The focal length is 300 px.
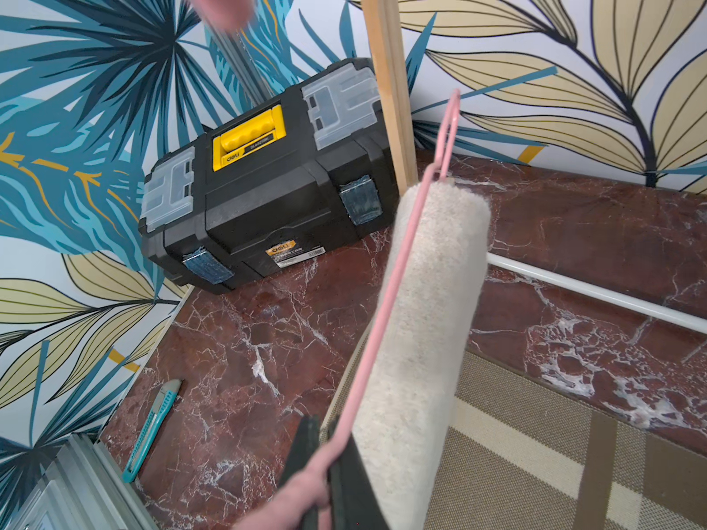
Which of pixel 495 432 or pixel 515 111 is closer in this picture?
pixel 495 432

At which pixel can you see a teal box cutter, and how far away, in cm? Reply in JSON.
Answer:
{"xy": [152, 431], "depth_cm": 46.6}

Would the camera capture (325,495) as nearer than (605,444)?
Yes

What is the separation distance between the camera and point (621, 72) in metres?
0.356

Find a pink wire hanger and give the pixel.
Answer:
[390,285]

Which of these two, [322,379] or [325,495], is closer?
[325,495]

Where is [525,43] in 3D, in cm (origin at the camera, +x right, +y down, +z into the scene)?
(19.8, -24.1, 36.8)

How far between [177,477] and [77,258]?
14.38 inches

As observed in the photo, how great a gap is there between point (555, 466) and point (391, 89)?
0.390m

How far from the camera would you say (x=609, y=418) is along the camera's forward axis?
1.140 ft

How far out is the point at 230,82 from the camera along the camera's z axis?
58.6 cm

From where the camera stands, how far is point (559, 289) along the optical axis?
413 millimetres

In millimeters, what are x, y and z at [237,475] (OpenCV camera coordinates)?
(-169, 283, 417)

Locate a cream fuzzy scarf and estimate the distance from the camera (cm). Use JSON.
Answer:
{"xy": [423, 322], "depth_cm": 18.1}

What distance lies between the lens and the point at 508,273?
1.435ft

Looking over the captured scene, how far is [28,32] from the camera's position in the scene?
0.325m

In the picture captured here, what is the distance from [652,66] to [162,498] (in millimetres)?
804

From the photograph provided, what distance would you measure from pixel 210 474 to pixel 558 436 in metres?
0.456

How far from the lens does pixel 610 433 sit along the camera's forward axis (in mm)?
342

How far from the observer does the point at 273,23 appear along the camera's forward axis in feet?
1.598
